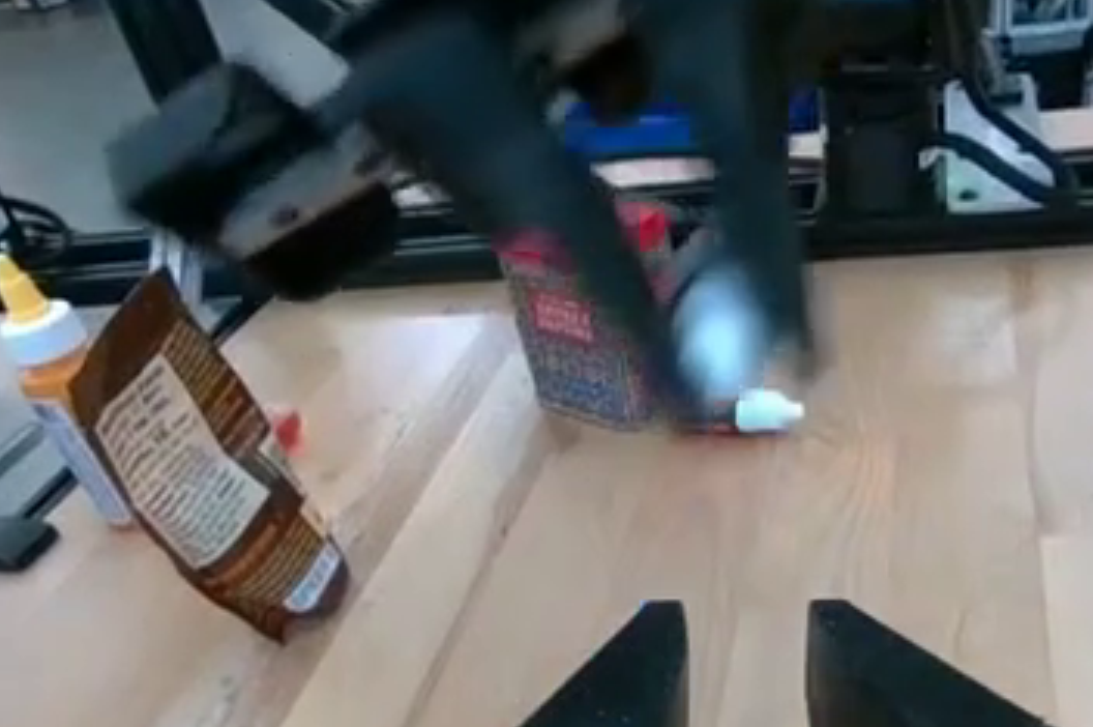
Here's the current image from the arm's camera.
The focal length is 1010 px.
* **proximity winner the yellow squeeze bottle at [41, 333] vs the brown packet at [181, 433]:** brown packet
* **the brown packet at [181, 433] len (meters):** 0.115
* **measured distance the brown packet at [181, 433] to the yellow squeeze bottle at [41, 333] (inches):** 4.4
